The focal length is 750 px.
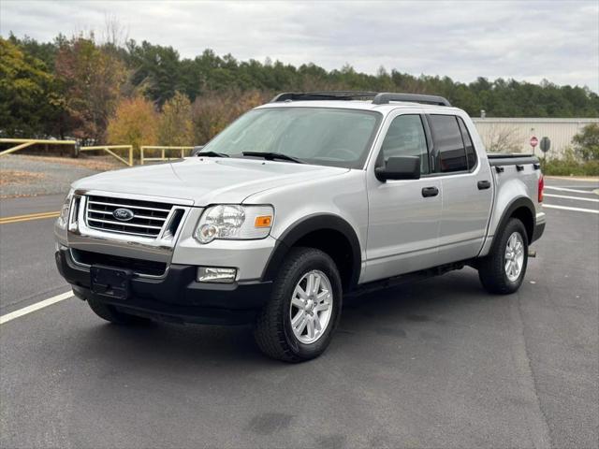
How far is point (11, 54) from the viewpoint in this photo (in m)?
59.4

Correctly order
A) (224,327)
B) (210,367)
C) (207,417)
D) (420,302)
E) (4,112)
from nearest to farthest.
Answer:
1. (207,417)
2. (210,367)
3. (224,327)
4. (420,302)
5. (4,112)

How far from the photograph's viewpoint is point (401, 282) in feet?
20.8

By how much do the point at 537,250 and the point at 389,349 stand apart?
6.37m

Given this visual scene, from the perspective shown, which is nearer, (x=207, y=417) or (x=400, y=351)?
(x=207, y=417)

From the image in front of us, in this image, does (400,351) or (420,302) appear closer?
(400,351)

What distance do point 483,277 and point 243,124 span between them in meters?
2.93

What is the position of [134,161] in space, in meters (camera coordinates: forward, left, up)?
(32.34, 7.14, 2.73)

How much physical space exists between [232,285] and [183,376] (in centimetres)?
75

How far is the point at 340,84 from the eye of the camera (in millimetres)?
72188

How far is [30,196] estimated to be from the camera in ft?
59.0

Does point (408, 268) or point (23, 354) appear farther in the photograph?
point (408, 268)

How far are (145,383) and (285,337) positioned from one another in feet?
3.16

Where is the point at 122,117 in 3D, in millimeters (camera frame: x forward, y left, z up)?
(34656, 8218, 4965)

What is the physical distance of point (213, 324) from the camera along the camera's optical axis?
15.8 ft

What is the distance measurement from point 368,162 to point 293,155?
2.03ft

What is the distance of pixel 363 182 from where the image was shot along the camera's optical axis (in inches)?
223

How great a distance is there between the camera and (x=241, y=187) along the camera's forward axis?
4.86 meters

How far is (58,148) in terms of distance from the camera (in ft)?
122

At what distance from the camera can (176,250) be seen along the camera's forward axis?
4629 mm

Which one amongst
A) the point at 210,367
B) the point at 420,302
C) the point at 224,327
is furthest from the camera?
the point at 420,302

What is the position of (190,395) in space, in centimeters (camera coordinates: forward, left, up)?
(458, 67, -105)

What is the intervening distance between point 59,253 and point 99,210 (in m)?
0.52
